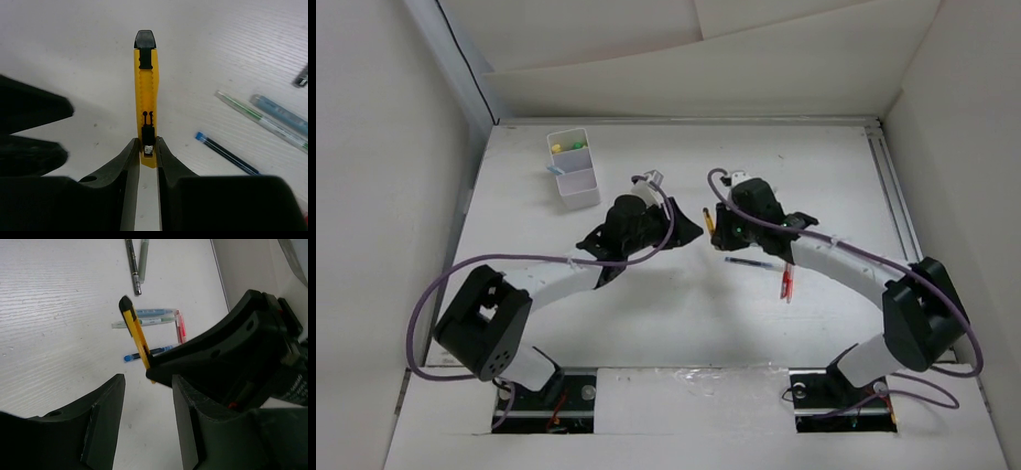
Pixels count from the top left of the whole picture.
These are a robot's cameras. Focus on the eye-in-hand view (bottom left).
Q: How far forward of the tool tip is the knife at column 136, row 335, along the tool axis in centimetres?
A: 4.7 centimeters
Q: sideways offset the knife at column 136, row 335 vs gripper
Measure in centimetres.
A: Left: 1.2 centimeters
